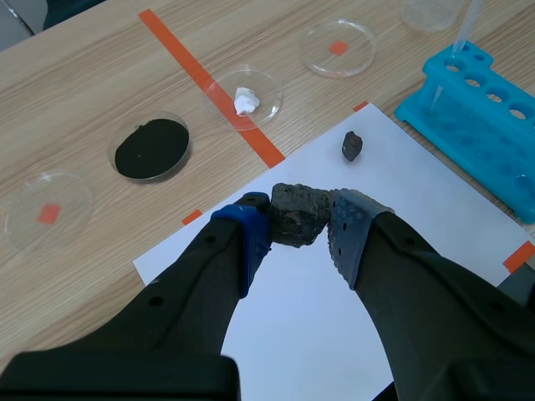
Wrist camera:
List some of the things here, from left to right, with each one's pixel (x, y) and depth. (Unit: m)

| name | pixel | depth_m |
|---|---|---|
| clear petri dish | [52, 208] | 0.332 |
| clear petri dish | [149, 148] | 0.350 |
| black powder | [155, 147] | 0.350 |
| white chunk | [246, 101] | 0.354 |
| clear petri dish | [270, 94] | 0.372 |
| white paper sheet | [299, 332] | 0.263 |
| clear petri dish | [342, 48] | 0.395 |
| plastic pipette | [471, 15] | 0.245 |
| blue test tube rack | [482, 121] | 0.312 |

